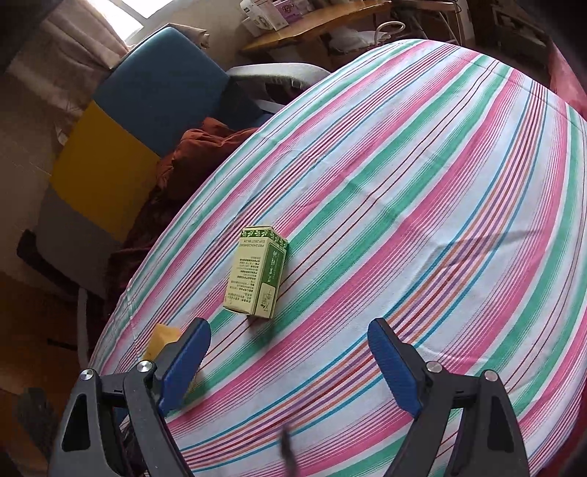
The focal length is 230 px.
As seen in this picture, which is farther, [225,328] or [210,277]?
[210,277]

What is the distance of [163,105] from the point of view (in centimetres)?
54.5

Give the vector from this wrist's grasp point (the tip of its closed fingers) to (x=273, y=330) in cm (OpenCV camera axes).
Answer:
(-1.3, 2.5, 5.0)

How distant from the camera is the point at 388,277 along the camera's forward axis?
5.86 inches

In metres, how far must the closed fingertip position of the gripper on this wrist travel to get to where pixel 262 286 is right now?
0.05

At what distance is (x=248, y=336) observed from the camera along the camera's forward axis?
189 mm

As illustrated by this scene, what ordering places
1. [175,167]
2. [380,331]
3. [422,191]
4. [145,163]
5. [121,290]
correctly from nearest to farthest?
1. [380,331]
2. [422,191]
3. [175,167]
4. [121,290]
5. [145,163]

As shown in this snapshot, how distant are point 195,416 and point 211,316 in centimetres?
11.7

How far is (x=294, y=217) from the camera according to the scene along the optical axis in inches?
8.23

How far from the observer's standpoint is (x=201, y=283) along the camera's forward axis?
240 mm

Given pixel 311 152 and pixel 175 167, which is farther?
pixel 175 167

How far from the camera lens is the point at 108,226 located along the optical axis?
68.2cm

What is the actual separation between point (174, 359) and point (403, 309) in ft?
0.45

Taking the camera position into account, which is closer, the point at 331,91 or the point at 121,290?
the point at 331,91

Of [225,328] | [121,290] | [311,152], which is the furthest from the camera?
[121,290]

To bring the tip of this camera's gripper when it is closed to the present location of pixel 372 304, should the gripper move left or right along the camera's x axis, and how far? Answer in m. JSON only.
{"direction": "right", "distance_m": 0.058}

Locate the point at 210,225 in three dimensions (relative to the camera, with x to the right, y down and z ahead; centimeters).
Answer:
(-9.6, -3.9, 26.6)

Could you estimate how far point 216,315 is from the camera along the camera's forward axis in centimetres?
21.5

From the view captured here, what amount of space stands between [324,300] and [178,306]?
183 mm

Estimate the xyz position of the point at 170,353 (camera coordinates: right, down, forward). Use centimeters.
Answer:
(-5.0, 4.1, 7.9)

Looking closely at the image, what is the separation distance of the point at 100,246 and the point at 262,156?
2.890ft

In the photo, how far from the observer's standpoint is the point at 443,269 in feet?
0.43

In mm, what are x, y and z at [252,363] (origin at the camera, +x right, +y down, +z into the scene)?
(-31, 93, 177)

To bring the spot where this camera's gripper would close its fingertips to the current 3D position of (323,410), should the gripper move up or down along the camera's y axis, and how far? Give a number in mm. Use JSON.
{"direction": "down", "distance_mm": 75}

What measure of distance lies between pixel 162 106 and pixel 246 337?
0.78 meters

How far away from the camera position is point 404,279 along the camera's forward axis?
143mm

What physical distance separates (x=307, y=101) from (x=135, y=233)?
707 mm
